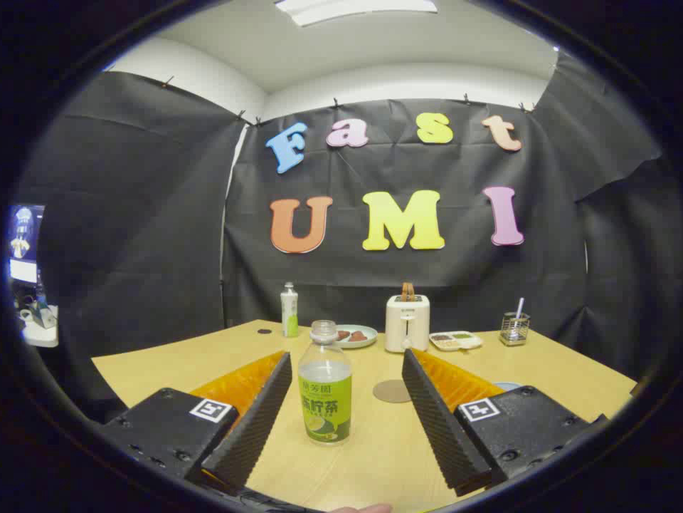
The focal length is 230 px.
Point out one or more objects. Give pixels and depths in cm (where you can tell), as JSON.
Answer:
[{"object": "boxy white toaster", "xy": [408, 323], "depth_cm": 57.1}, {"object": "coaster", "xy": [393, 390], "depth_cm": 35.2}, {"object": "bottle", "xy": [325, 388], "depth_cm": 19.0}, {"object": "cup", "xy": [506, 385], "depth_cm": 27.5}, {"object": "tabletop", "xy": [551, 370]}]

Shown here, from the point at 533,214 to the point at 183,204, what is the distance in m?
1.61

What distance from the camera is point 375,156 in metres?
0.96

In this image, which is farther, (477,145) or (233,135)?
(233,135)

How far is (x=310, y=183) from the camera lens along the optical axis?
103.8 cm

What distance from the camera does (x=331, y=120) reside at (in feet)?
3.46

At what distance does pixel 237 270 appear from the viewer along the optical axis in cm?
105.6

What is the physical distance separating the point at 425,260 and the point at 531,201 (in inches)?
25.19

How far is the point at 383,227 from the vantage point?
0.93 m

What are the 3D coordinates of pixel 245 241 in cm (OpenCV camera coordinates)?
(-46.6, -8.7, 104.8)

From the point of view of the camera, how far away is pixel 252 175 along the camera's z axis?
3.636 feet

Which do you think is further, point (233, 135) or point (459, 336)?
point (233, 135)

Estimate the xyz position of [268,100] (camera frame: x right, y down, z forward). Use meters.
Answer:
(-0.567, -1.353, 1.265)

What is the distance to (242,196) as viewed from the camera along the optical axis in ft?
3.56

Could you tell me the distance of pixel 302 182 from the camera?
1.05 m

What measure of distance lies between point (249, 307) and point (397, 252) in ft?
2.45

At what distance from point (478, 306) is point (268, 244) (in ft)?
3.21
